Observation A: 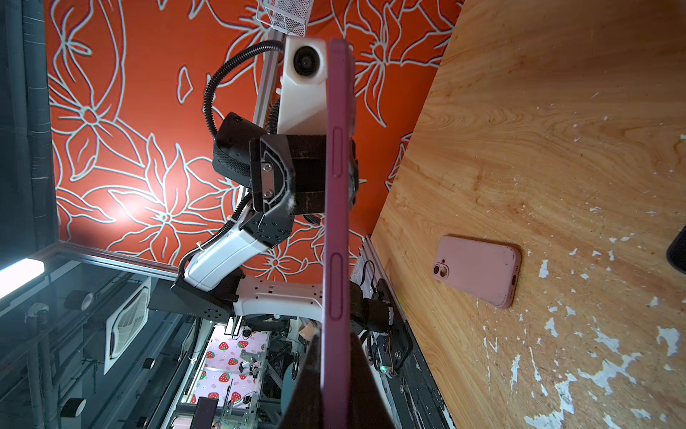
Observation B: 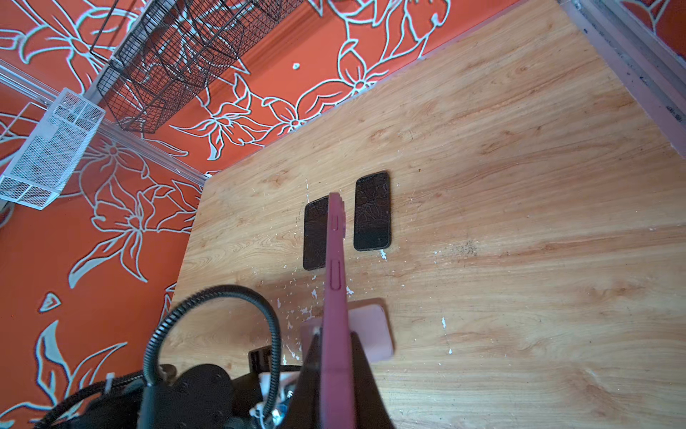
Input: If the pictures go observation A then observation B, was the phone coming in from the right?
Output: yes
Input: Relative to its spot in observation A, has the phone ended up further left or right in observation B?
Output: left
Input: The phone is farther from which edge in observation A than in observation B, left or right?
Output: left
